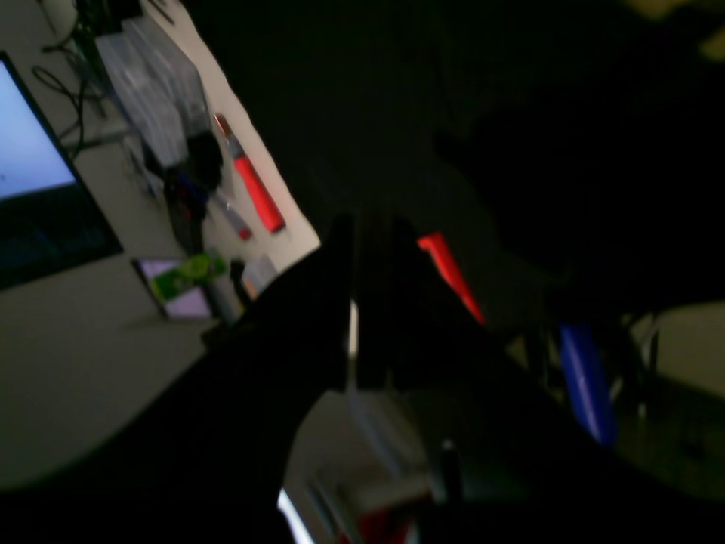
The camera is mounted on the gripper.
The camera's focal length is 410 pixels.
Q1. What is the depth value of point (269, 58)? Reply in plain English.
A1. Roughly 0.27 m from the viewpoint.

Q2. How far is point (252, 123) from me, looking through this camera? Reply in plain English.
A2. It's 0.35 m away.

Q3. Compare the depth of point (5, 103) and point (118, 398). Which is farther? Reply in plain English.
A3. That's point (118, 398).

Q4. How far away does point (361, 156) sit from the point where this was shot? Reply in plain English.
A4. The camera is 0.23 m from point (361, 156).

